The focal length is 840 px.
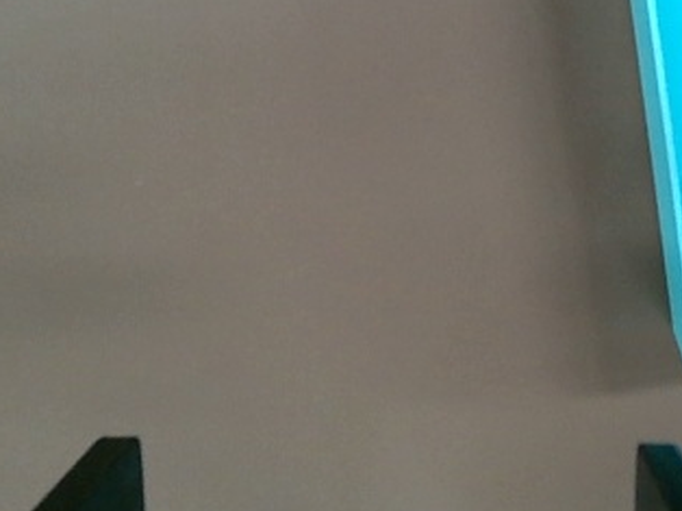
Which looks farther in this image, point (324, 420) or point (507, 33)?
point (324, 420)

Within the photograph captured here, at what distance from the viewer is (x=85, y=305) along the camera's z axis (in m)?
0.572

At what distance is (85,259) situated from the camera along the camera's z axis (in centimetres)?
56.0

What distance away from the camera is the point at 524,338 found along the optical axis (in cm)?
54.6

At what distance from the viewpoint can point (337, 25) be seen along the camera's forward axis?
19.13 inches

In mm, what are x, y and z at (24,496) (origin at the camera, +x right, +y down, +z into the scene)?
(-211, 161, 624)

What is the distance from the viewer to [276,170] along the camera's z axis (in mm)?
523

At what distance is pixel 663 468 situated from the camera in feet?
0.445

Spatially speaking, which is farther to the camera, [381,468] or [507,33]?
[381,468]

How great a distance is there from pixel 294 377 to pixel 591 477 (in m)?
0.213

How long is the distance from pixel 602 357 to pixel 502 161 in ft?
0.488

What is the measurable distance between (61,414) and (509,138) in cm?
34.7

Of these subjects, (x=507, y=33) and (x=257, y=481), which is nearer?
(x=507, y=33)

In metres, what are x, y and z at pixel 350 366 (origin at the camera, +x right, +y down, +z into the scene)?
(0.008, 0.071, 0.566)

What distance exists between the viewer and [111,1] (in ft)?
1.634

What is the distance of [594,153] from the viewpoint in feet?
1.638

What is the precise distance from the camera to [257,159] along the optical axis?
0.522 metres

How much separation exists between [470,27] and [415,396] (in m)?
0.245

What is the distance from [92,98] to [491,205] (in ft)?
0.823

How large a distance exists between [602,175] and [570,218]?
3.4 cm

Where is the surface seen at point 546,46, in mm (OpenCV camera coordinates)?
(121, -123, 477)
